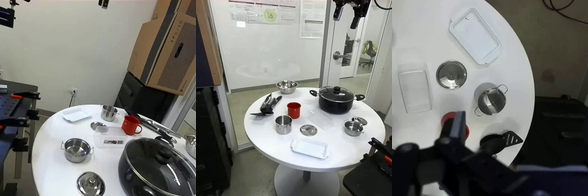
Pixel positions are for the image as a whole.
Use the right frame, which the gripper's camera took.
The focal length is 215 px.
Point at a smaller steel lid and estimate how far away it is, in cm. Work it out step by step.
Location: (451, 75)
Opposite edges: (436, 74), (466, 76)
Size in the image = √((466 - 436)² + (76 - 74)²) = 30 px
True size ≈ 9.6 cm
Distance from the camera = focal length × true size / size in the image = 215 × 9.6 / 30 = 68.8 cm
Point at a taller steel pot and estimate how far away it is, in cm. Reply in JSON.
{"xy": [492, 101], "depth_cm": 66.7}
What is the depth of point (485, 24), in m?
0.639
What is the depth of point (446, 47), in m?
0.644
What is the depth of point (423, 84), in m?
0.644
